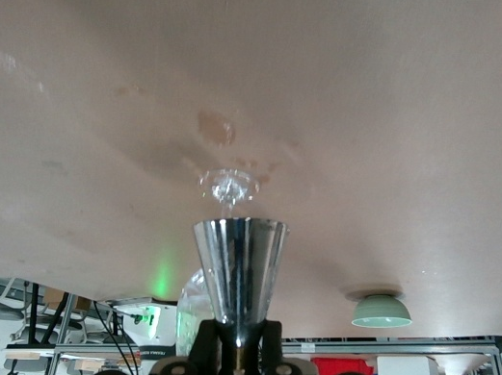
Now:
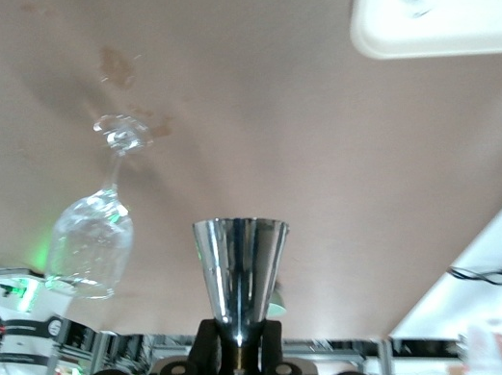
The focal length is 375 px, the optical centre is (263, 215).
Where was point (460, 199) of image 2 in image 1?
out of view
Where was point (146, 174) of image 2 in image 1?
[255, 216]
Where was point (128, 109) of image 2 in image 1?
[231, 162]
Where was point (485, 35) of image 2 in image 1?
out of view
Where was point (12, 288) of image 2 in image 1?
[141, 317]
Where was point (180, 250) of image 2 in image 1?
[293, 274]
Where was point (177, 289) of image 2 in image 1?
[291, 305]
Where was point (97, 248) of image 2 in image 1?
hidden
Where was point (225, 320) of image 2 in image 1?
moved
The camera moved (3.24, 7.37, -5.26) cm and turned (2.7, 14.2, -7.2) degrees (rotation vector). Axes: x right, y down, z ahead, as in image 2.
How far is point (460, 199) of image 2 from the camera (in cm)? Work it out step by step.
Match in image 1: out of view, so can't triangulate
Estimated depth ≈ 55.4 cm
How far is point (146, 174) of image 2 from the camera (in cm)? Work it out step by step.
Match in image 1: (255, 216)
Lens distortion: small
Without the rotation = (255, 216) rotated by (-2.7, -14.2, 7.2) degrees = (159, 227)
Disparity in y = 227 − 174 = 53 px
Pixels from centre = 227 − 215 = 12 px
Depth = (focal length × move down − pixels from centre × move ahead) / disparity = (375 × 7.37 − 12 × (-5.26)) / 53 = (2763.75 − (-63.12)) / 53 = 2826.87 / 53 = 53.3 cm
